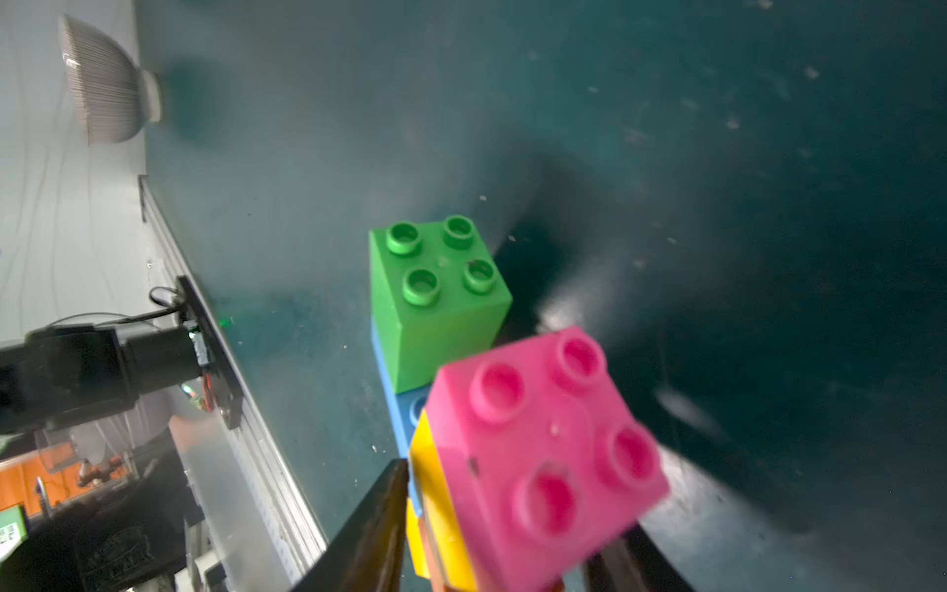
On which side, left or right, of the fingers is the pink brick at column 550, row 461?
Pretty sure it's right.
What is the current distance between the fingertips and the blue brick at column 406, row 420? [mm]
About 27 mm straight-line.
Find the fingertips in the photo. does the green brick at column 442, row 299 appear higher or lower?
The green brick at column 442, row 299 is higher in the photo.
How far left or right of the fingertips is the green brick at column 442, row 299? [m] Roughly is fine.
I'd say 0.01 m to the left.
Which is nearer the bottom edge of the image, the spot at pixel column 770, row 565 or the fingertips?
The spot at pixel column 770, row 565 is nearer the bottom of the image than the fingertips.
